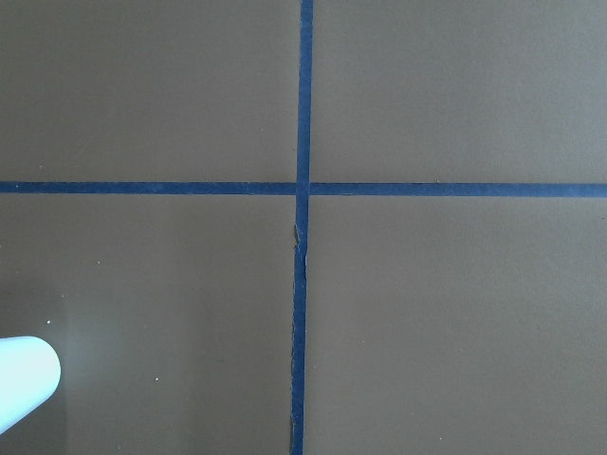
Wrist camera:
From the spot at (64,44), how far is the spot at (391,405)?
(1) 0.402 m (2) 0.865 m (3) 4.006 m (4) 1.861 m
1
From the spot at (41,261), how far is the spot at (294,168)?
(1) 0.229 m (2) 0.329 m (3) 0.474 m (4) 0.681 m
1
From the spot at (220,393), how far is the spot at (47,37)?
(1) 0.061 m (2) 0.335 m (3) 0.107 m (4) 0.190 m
2
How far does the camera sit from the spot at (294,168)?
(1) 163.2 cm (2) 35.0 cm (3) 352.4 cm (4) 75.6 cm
2
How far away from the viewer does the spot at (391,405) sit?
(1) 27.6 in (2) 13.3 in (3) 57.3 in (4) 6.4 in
2
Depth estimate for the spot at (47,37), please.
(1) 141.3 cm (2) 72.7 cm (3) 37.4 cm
3
